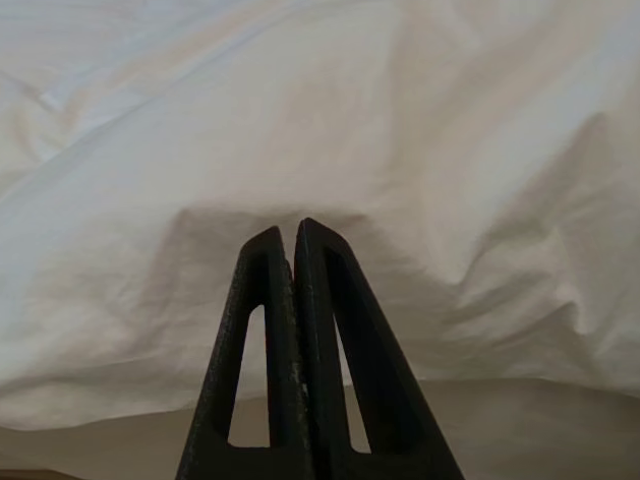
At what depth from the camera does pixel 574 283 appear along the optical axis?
0.350 m

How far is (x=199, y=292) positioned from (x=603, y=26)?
26.8cm

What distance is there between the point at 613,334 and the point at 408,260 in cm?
11.2

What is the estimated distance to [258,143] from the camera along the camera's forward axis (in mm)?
280

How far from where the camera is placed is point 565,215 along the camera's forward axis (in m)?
0.348

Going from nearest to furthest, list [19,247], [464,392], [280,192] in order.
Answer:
[19,247]
[280,192]
[464,392]

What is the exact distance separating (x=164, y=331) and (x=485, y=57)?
8.11 inches

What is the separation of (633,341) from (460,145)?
0.121 metres

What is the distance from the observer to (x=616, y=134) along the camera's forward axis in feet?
1.141

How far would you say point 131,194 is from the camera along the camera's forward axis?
265 mm

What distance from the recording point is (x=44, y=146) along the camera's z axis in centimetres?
37.5

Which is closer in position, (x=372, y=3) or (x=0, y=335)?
(x=0, y=335)

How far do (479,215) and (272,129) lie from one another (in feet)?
0.371

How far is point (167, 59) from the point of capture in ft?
1.486

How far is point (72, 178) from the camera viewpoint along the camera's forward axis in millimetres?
258

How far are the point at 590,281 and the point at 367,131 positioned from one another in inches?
5.36

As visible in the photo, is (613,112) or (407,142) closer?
(407,142)

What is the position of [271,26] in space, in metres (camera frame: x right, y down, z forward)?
(-0.024, -0.098, 0.309)

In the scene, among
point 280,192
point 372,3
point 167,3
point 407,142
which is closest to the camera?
point 280,192

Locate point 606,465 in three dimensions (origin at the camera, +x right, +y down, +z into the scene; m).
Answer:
(0.175, 0.140, 0.427)

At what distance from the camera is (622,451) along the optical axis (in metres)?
0.419

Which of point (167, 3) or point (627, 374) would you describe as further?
point (167, 3)

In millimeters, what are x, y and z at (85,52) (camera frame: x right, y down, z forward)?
(-168, -135, 463)
